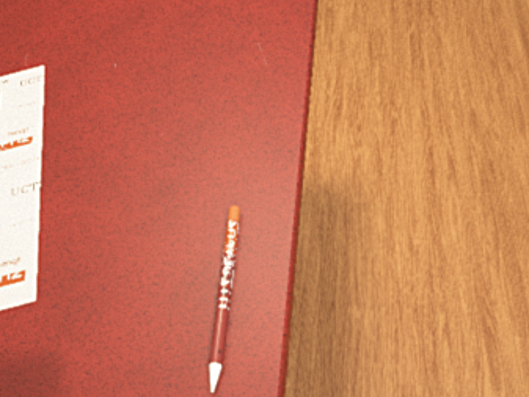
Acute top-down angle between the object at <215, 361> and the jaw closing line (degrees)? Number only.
85
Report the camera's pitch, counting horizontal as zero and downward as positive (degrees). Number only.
52
